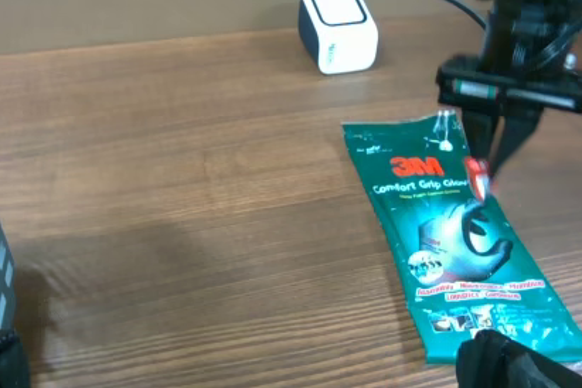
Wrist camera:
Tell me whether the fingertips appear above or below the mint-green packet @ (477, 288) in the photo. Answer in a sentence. The fingertips appear below the mint-green packet @ (477, 288) in the photo.
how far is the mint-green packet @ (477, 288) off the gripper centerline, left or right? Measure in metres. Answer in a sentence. Lining my fingers up with the mint-green packet @ (477, 288) takes a sideways move of 0.194 m to the right.
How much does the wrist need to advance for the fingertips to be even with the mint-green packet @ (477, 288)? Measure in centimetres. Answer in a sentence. Counting only the direction the gripper points, the mint-green packet @ (477, 288) is ahead of the jaw tips by 24.5 cm.
